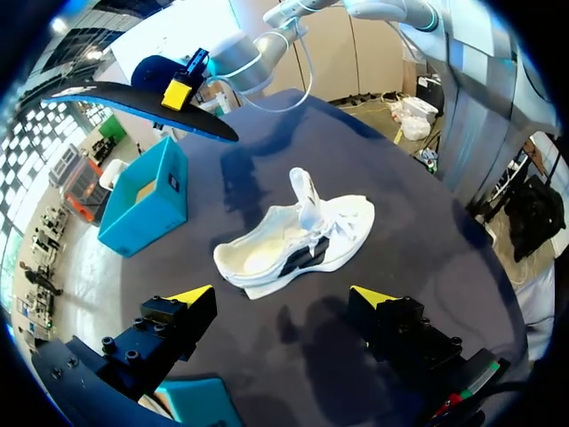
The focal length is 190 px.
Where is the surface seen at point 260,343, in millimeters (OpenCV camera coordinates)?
(-40, 219, 273)

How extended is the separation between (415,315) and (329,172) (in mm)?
428

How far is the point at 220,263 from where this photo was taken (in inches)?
9.87

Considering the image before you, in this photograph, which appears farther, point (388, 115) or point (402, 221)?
point (388, 115)

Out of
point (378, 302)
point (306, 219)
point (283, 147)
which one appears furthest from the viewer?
point (283, 147)

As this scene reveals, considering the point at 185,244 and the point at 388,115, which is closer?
the point at 185,244

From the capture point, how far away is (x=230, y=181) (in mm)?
526

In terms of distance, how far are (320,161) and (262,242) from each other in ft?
0.96

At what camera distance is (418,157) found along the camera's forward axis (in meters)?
0.93

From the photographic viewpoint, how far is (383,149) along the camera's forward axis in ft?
1.50

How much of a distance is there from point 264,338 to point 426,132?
2255mm

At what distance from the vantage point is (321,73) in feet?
5.76

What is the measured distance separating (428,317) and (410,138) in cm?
199.8

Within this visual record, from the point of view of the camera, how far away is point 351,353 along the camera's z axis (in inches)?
9.06

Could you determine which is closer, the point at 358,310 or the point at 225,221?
the point at 358,310

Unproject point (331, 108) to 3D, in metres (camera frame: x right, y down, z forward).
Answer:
(0.197, -0.449, 0.657)

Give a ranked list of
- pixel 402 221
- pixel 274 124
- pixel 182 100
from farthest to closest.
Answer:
pixel 274 124 → pixel 402 221 → pixel 182 100

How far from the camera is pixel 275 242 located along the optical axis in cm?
31.6

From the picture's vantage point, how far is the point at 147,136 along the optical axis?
1.90 meters

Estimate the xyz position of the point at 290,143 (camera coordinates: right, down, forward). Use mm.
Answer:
(23, -236, 565)

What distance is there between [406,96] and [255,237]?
315.2 centimetres

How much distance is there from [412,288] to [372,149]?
15.15 inches

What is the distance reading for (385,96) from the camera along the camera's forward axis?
2.13 m
